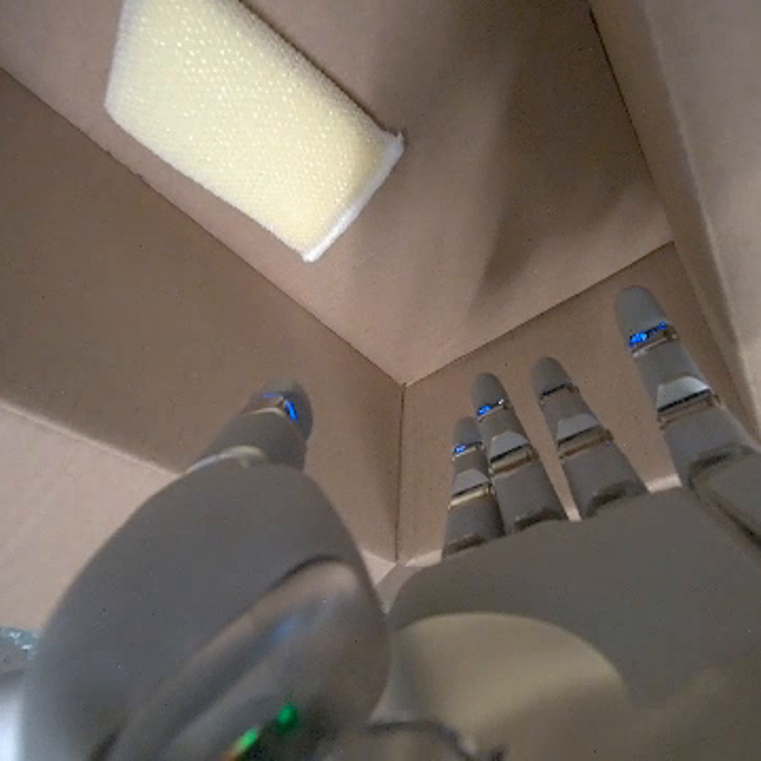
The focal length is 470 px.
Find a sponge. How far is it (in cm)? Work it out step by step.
Position in the image: (254, 117)
Opposite edges: (187, 177), (291, 43)
Span in the image = sqrt((291 - 187)^2 + (177 - 43)^2) = 170 px
Physical span ≈ 7.7 cm
Distance from the camera = focal length * physical span / span in the image = 470 * 7.7 / 170 = 21.3 cm
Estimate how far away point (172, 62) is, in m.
0.19
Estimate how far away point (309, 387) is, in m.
0.28
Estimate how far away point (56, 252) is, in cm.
19.0
